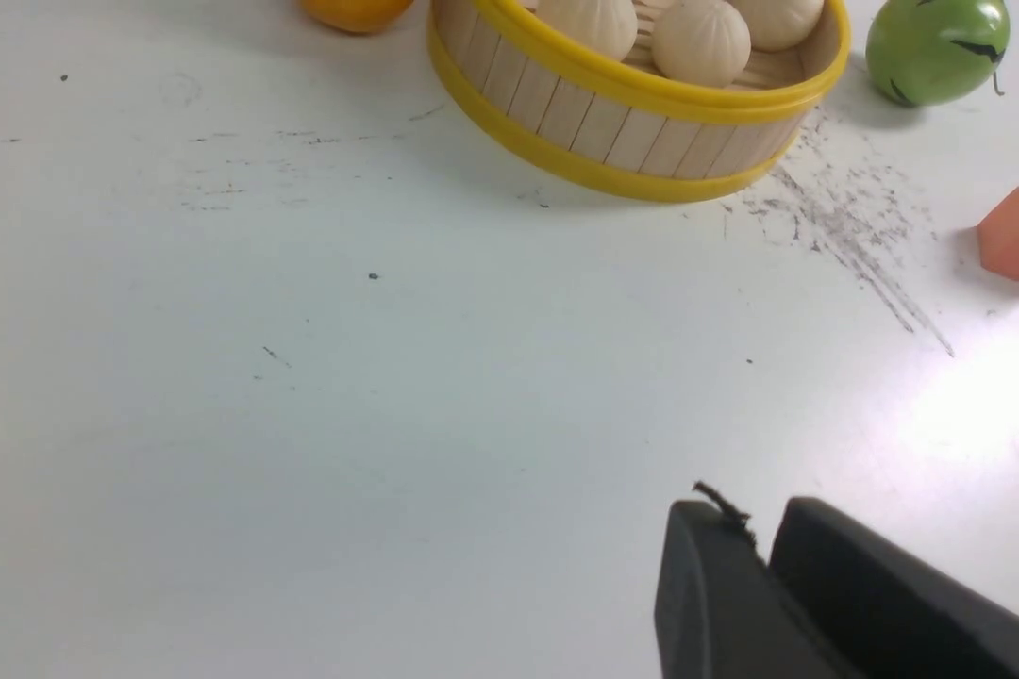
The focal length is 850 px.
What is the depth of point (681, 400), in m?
0.370
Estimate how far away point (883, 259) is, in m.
0.453
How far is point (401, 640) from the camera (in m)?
0.287
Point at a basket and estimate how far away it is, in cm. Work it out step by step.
Position in the image: (647, 138)
Edges: (456, 100), (819, 100)
Apparent span = 819 - 456 = 363 px
True span ≈ 18.1 cm
Depth = focal length · true span / apparent span = 850 · 18.1 / 363 = 42.4 cm
